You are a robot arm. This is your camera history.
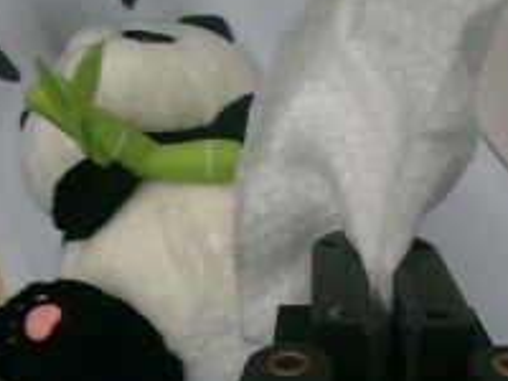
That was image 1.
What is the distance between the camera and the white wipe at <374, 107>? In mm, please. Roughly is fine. 98 millimetres.
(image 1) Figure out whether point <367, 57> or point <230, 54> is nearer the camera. Point <367, 57>.
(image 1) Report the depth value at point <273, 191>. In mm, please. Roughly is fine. 111 millimetres.
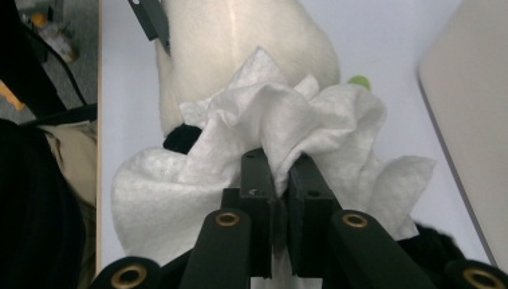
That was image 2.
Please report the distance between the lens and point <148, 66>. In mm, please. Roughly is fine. 307 millimetres.
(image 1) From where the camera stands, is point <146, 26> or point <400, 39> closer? Point <400, 39>.
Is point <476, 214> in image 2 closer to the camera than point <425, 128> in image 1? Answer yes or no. No.
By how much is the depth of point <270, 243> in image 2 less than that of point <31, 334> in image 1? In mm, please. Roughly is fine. 131 millimetres.
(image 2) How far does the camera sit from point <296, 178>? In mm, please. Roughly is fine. 87 millimetres.
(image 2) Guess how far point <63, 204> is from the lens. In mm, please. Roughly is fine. 329 millimetres.
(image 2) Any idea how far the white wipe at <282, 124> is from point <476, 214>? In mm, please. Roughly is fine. 228 millimetres.
